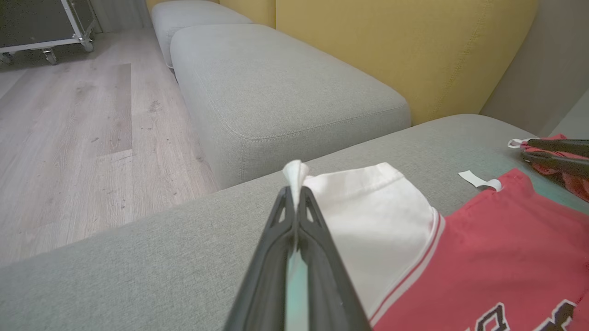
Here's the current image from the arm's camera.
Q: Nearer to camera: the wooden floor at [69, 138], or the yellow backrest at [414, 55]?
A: yellow backrest
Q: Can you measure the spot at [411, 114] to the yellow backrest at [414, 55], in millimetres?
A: 171
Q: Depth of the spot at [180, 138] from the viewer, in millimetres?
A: 1005
